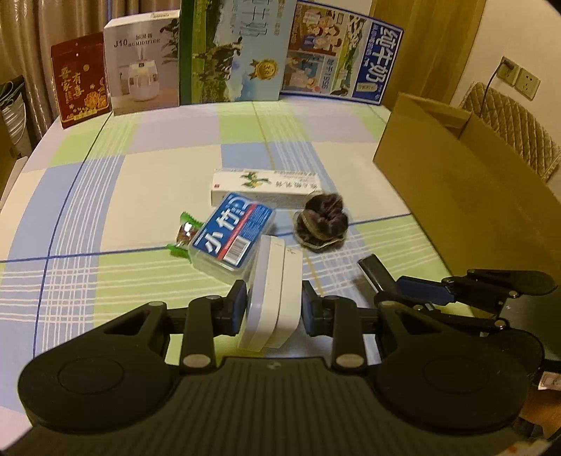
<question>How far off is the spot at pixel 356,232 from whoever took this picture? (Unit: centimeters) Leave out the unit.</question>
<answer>29.9</answer>
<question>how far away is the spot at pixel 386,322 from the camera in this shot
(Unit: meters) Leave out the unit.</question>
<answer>0.082</answer>
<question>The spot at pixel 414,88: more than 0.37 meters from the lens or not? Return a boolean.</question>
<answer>True</answer>
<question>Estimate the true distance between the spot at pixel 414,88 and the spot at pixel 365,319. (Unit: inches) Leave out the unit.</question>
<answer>35.2</answer>
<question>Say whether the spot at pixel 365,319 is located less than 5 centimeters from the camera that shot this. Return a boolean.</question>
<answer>False</answer>
